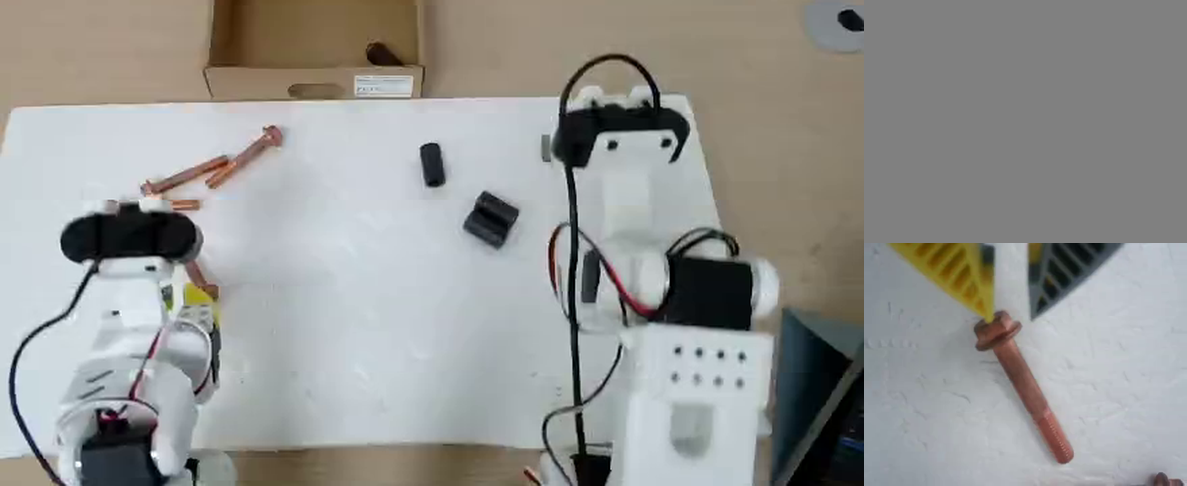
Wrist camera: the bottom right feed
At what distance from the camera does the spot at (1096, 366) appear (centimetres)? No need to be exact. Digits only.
17
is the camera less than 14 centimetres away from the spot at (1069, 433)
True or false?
false
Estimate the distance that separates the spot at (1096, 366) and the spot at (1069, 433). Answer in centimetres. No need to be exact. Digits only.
6
